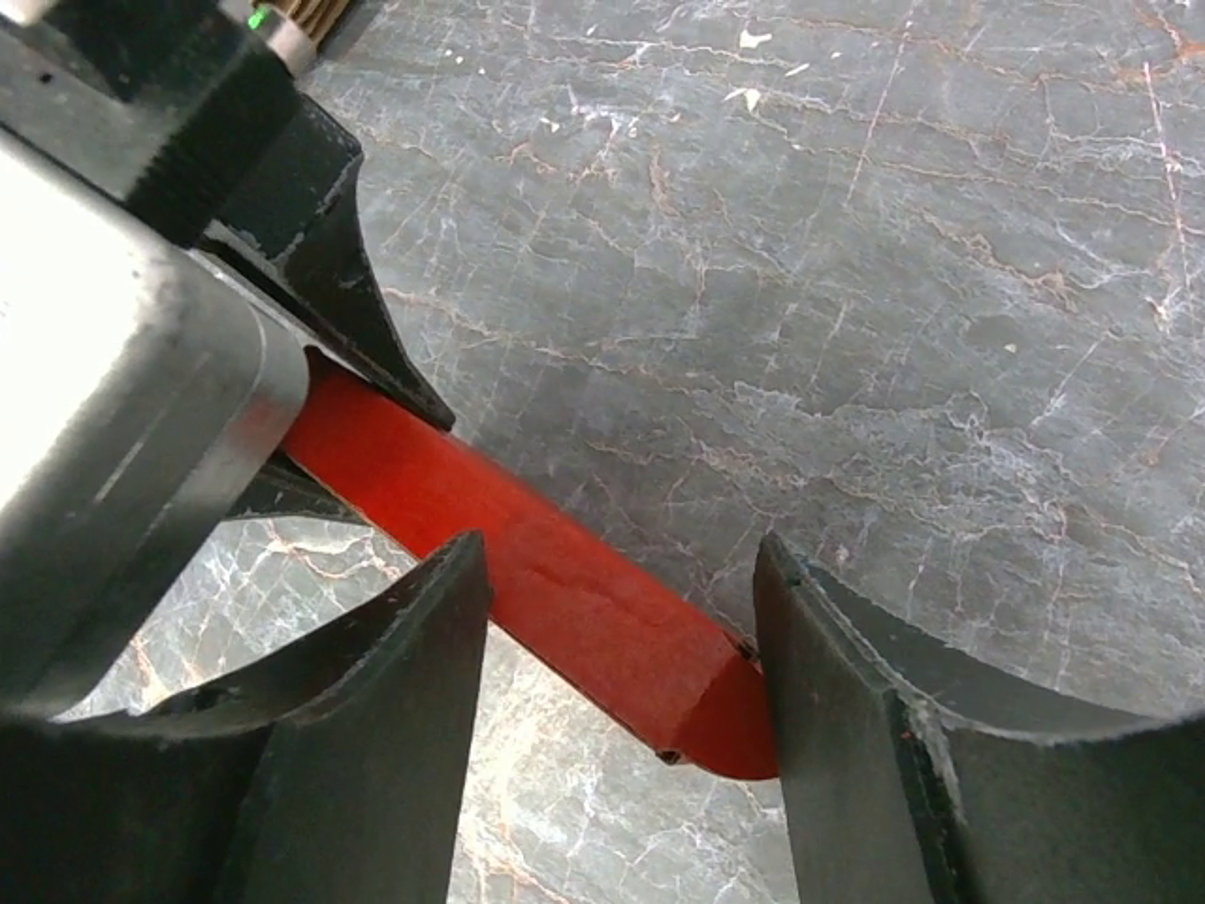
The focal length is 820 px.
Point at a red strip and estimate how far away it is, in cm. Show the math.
Location: (652, 660)
Opposite edges: (500, 623), (578, 524)
Apparent size = sqrt((578 - 500)^2 + (623 - 524)^2) = 126 px
Physical size ≈ 2.4 cm
Distance from the camera = focal length * physical size / apparent size = 820 * 2.4 / 126 = 15.6 cm
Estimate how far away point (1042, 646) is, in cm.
20.0
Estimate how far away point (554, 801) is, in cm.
22.5
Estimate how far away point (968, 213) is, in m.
0.239
